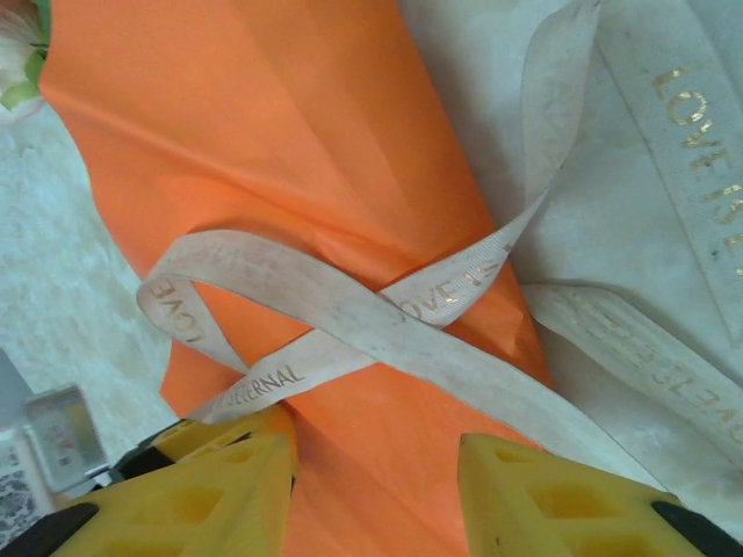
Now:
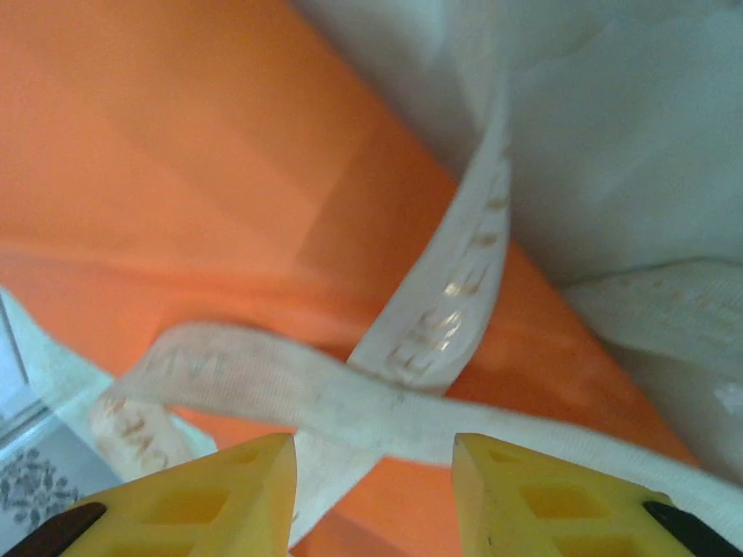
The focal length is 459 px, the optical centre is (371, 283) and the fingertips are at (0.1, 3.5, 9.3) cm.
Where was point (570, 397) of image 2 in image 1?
[509, 346]
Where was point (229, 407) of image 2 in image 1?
[270, 303]
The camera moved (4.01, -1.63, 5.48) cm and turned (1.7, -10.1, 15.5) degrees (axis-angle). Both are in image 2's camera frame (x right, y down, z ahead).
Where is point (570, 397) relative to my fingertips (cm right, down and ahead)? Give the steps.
Same point in image 1: (509, 346)
Lens distortion: small
Corrected for the turn = (509, 346) rotated by (-1.7, 10.1, -15.5) degrees = (618, 311)
Shift in y = 311 − 397 = -86 px
Pixels from centre = 311 − 283 = 28 px
Depth = (focal length × move down − pixels from centre × move ahead) / shift = (459 × (-1.63) − 28 × 5.48) / (-86) = (-748.17 − 153.44) / (-86) = -901.61 / (-86) = 10.5 cm
Right of the camera = (x − centre x) × depth / focal length = (570 − 371) × 10.5 / 459 = 4.6 cm
Down from the camera = (y − centre y) × depth / focal length = (397 − 283) × 10.5 / 459 = 2.6 cm
From the fingertips = (right, down, depth) − fingertips = (4.6, 2.6, 10.5) − (0.1, 3.5, 9.3) = (4.5, -0.9, 1.2) cm
Would closing now pinch that exact spot? maybe
